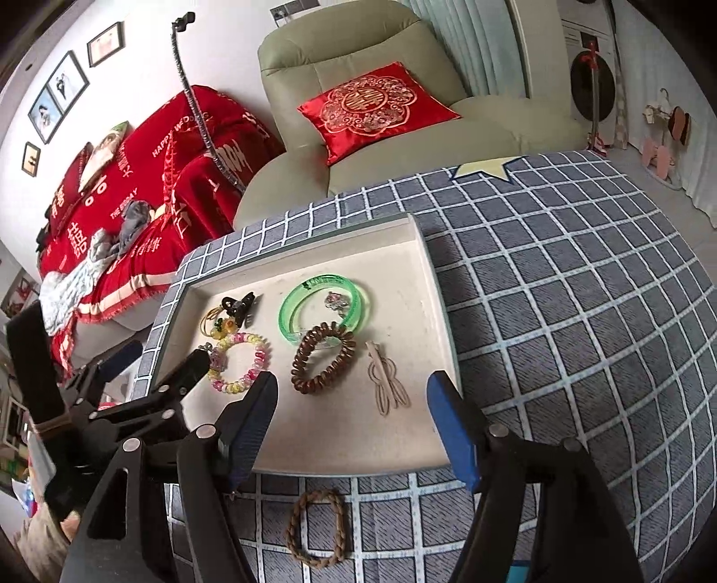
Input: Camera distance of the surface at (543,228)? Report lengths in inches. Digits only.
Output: 8.7
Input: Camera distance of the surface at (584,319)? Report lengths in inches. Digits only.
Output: 6.2
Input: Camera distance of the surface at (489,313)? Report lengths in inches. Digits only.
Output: 7.7
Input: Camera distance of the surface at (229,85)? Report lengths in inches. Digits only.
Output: 41.1
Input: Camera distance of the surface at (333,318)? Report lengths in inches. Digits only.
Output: 9.4
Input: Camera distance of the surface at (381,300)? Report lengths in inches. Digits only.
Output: 9.3
